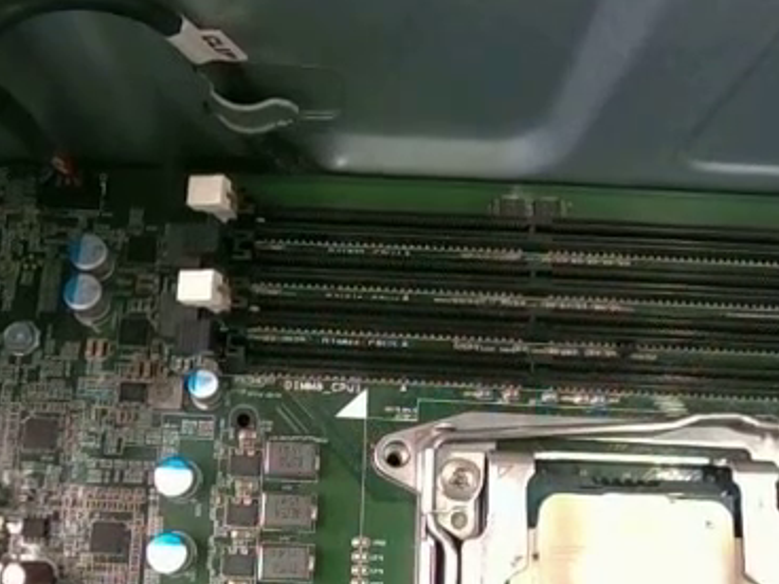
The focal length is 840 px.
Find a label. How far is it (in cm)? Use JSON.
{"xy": [200, 45], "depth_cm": 14.9}
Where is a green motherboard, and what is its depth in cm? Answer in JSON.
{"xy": [68, 417], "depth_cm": 18.0}
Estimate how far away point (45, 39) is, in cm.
14.8
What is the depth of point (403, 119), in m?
0.174
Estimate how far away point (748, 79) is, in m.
0.149
